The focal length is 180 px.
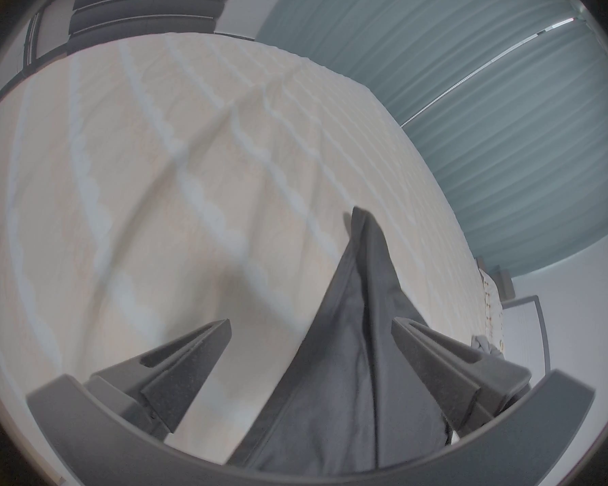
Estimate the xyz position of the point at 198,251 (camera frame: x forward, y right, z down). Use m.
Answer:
(0.105, -0.069, 0.006)

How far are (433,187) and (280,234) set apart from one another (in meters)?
0.841

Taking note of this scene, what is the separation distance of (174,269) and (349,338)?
14.3cm

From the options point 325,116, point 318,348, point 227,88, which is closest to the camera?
point 318,348

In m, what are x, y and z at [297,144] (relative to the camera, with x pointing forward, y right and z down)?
(0.196, -0.009, -0.119)

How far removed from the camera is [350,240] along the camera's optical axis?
0.189 m

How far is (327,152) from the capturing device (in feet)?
0.745

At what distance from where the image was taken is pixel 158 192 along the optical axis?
0.097 meters

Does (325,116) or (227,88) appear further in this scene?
(325,116)

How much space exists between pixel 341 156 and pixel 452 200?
138.9cm

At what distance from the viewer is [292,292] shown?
0.439 ft

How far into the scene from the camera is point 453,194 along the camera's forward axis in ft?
3.454

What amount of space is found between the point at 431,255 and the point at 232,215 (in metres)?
0.394

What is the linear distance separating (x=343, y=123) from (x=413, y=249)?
27.9 cm

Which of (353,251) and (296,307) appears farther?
(353,251)

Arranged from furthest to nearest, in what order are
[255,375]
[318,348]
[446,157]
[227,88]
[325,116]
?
[446,157]
[325,116]
[227,88]
[318,348]
[255,375]

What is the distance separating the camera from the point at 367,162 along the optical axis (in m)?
0.293

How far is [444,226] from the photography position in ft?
1.724

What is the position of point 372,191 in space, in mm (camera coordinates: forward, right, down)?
(261, 108, -82)

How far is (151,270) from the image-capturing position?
0.086m

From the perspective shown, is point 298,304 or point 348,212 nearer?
point 298,304

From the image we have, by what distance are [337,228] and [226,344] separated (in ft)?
0.475

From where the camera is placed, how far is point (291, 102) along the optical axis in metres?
0.226
